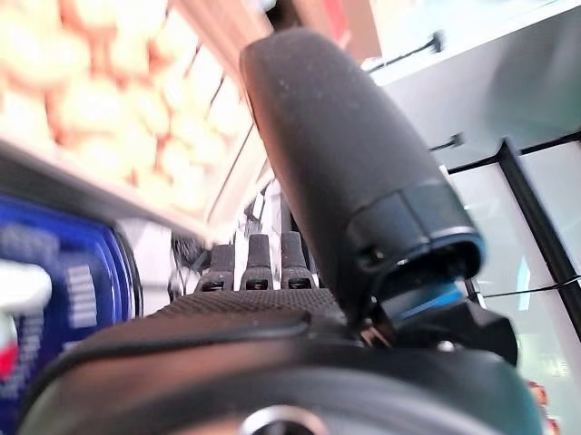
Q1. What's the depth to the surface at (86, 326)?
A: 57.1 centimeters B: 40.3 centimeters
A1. B

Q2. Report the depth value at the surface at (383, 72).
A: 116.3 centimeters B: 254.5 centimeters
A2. A

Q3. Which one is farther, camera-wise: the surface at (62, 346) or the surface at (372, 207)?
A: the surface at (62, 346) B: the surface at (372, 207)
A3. A

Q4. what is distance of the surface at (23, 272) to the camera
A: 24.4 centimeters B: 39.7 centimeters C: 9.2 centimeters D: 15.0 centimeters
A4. B

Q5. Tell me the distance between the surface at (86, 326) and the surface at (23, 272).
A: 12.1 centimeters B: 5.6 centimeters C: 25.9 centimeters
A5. A

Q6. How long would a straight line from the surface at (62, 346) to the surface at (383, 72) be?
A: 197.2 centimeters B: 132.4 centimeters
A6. B

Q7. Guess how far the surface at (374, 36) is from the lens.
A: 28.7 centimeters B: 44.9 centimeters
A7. B

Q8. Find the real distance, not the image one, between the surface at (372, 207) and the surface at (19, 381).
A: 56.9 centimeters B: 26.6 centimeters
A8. A

